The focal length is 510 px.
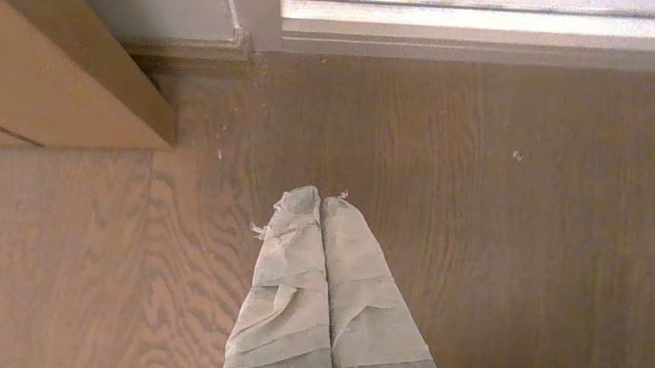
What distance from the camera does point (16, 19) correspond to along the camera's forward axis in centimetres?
25.0

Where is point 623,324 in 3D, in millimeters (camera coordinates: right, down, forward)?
(340, 164, 606)

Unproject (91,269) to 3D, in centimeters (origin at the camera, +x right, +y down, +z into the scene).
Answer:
(-27.8, 10.0, 55.5)

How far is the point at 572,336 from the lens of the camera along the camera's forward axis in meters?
0.598

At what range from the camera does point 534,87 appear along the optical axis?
632 mm

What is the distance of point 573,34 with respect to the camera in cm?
58.0

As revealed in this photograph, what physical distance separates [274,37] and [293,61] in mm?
41

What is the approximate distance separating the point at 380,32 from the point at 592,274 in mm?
370

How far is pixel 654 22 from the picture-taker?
1.918 ft

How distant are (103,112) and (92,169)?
0.596 ft

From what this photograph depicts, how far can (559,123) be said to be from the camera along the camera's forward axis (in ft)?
2.065

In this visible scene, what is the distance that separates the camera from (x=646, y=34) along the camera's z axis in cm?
58.4

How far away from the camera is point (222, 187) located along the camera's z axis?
58.3 cm

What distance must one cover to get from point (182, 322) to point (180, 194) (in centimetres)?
15.0

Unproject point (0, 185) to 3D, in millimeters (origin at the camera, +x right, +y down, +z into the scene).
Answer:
(-391, 0, 558)

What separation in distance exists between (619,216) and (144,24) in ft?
1.877

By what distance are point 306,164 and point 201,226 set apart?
14.4 cm

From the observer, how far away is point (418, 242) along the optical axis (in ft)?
1.953
